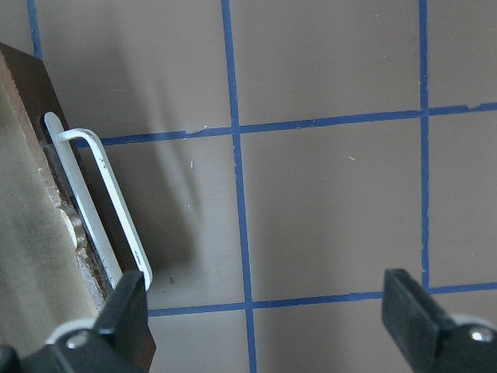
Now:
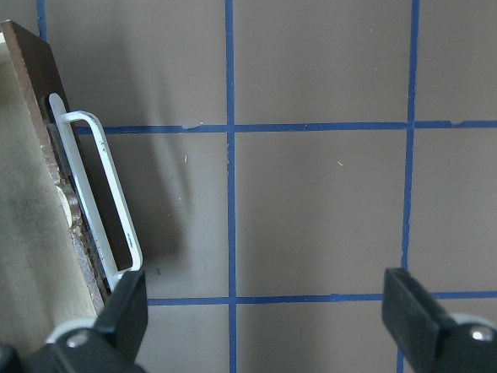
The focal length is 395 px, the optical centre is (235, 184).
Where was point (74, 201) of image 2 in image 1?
[78, 222]
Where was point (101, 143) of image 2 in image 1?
[101, 159]
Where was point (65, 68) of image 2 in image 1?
[62, 81]
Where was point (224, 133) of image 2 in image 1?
[230, 135]
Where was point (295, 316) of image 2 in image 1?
[315, 317]
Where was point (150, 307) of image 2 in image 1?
[166, 316]
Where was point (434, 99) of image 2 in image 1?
[447, 84]
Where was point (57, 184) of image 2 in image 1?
[59, 207]
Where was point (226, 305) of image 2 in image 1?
[243, 311]
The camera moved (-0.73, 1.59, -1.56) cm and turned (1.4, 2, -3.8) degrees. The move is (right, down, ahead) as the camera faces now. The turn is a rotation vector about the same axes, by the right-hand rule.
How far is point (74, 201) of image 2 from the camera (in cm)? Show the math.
Same point in image 1: (78, 222)
Lens distortion: small
Corrected for the turn = (78, 222) rotated by (-1.4, -2, 3.8) degrees = (59, 221)
Disparity in y = 221 − 201 = 20 px
Pixels from centre = 221 − 184 = 37 px
Depth = (focal length × move down − pixels from centre × move ahead) / disparity = (395 × 1.59 − 37 × (-1.56)) / 20 = (628.05 − (-57.72)) / 20 = 685.77 / 20 = 34.3 cm
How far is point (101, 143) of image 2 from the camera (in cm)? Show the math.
Same point in image 1: (101, 159)
Lens distortion: small
Corrected for the turn = (101, 159) rotated by (-1.4, -2, 3.8) degrees = (87, 159)
Disparity in y = 159 − 143 = 16 px
Pixels from centre = 159 − 184 = -25 px
Depth = (focal length × move down − pixels from centre × move ahead) / disparity = (395 × 1.59 − (-25) × (-1.56)) / 16 = (628.05 − 39) / 16 = 589.05 / 16 = 36.8 cm
